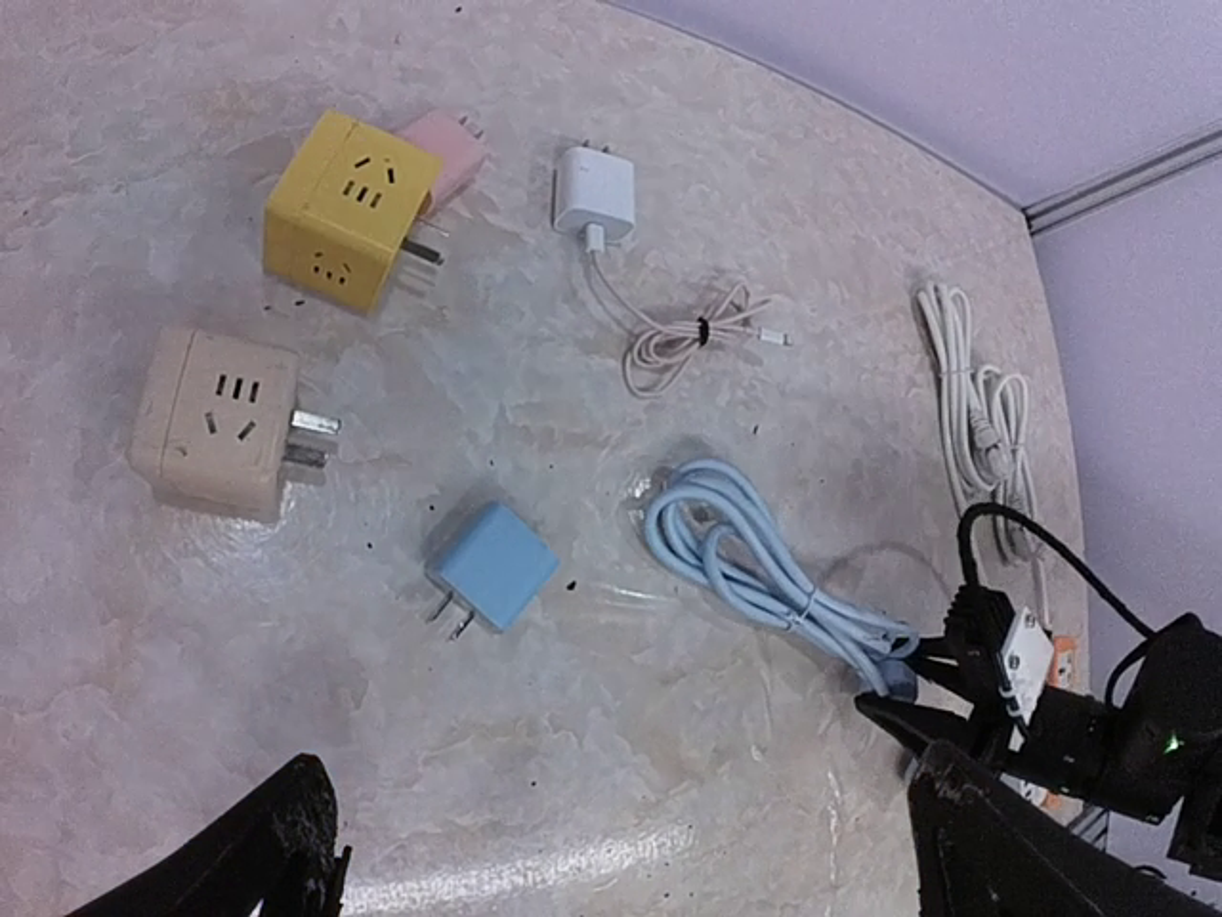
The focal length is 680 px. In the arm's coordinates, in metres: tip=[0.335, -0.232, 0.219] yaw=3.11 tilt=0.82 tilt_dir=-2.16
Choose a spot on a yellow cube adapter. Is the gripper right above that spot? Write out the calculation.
Yellow cube adapter: pixel (350, 195)
Going straight down, the gripper lands at: (384, 670)
Offset right in the picture ≈ -0.037 m
Offset up in the picture ≈ 0.187 m
Picture right, in the arm's axes = (cos(yaw), sin(yaw)) = (cos(3.11), sin(3.11)) = (-1.000, 0.032)
Picture up, in the arm's axes = (-sin(yaw), cos(yaw)) = (-0.032, -1.000)
Move = offset right * picture right + offset up * picture up = -0.037 * (-1.000, 0.032) + 0.187 * (-0.032, -1.000) = (0.031, -0.188) m
Goal = tip + move = (0.335, -0.232) + (0.031, -0.188) = (0.366, -0.420) m
Length of the move = sqrt(0.031^2 + (-0.188)^2) = 0.191 m
Lined up (within 0.02 m)? 0.191 >= 0.02, so no
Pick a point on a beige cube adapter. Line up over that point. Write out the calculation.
Beige cube adapter: pixel (218, 415)
Going straight down, the gripper lands at: (384, 670)
Offset right in the picture ≈ -0.074 m
Offset up in the picture ≈ 0.092 m
Picture right, in the arm's axes = (cos(yaw), sin(yaw)) = (cos(3.11), sin(3.11)) = (-1.000, 0.032)
Picture up, in the arm's axes = (-sin(yaw), cos(yaw)) = (-0.032, -1.000)
Move = offset right * picture right + offset up * picture up = -0.074 * (-1.000, 0.032) + 0.092 * (-0.032, -1.000) = (0.071, -0.094) m
Goal = tip + move = (0.335, -0.232) + (0.071, -0.094) = (0.406, -0.326) m
Length of the move = sqrt(0.071^2 + (-0.094)^2) = 0.118 m
Lined up before the move (within 0.02 m)? 0.118 >= 0.02, so no
